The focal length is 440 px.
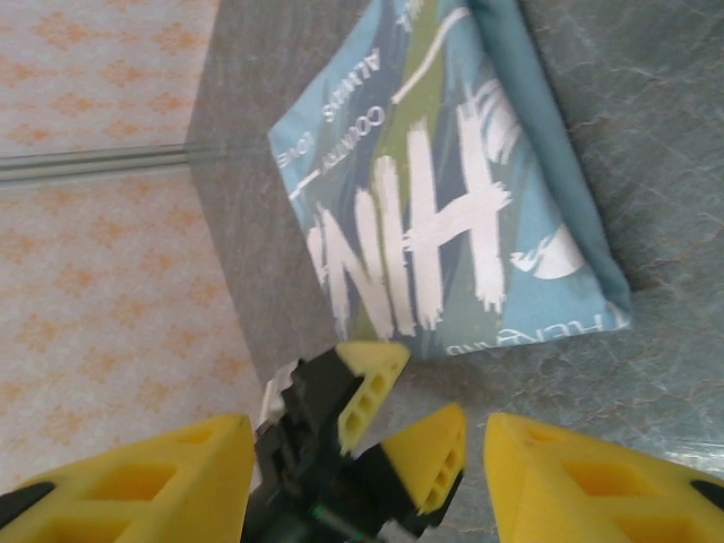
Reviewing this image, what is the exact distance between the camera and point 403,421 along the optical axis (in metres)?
0.391

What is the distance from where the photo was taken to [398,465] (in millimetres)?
271

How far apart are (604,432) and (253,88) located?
456mm

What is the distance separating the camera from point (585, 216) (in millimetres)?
203

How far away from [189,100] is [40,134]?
0.725ft

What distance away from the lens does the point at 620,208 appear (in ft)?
0.642

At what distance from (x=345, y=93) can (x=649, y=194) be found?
19.3 centimetres

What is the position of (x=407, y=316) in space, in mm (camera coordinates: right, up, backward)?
(26, -31, -280)

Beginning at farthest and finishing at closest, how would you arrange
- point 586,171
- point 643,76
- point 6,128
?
point 6,128, point 586,171, point 643,76

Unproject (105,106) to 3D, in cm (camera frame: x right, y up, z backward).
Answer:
(-38.2, 23.6, -64.2)

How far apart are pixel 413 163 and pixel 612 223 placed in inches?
4.26

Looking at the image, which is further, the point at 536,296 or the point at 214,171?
the point at 214,171

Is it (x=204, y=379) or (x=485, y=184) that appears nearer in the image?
(x=485, y=184)

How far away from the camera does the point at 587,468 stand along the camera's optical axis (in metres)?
0.070

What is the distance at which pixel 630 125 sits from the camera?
0.604ft

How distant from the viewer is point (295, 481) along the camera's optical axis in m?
0.211

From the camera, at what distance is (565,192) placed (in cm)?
20.6

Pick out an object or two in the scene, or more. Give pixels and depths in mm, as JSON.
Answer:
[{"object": "t-shirt", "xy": [453, 205], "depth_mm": 233}]
